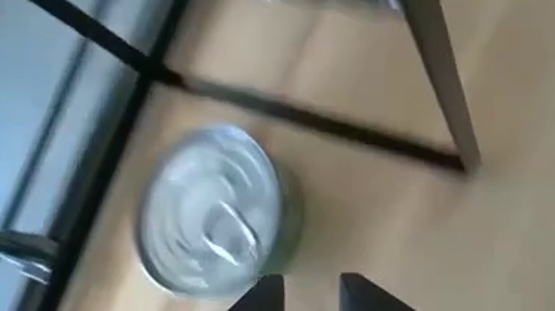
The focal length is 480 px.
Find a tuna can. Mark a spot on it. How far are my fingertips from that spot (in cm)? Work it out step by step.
Where the fingertips would meet: at (317, 298), depth: about 11.0 cm
Tuna can: at (220, 209), depth: about 23.3 cm
Forward = object depth - fingertip depth = 23.3 - 11.0 = 12.3 cm
Right of the fingertips: about -3.5 cm
Down from the fingertips: about -2.1 cm
Total distance = sqrt(forward^2 + right^2 + down^2) = sqrt(12.3^2 + (-3.5)^2 + (-2.1)^2) = 13.0 cm
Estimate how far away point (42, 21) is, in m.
1.909
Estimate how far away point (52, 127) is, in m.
1.741
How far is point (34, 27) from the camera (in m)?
1.923
